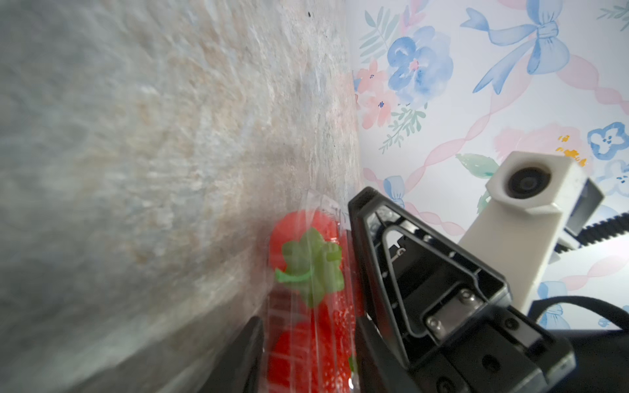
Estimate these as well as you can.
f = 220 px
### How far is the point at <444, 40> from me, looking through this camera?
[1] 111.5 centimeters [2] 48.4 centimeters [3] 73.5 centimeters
2

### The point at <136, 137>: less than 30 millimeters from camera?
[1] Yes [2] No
2

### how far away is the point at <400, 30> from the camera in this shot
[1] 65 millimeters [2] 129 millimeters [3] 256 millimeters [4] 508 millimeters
4

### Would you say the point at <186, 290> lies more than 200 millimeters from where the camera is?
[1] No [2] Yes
1

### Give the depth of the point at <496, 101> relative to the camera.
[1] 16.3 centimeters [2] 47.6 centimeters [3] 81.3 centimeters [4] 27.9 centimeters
2

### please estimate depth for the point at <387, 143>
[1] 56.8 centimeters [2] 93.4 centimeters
1

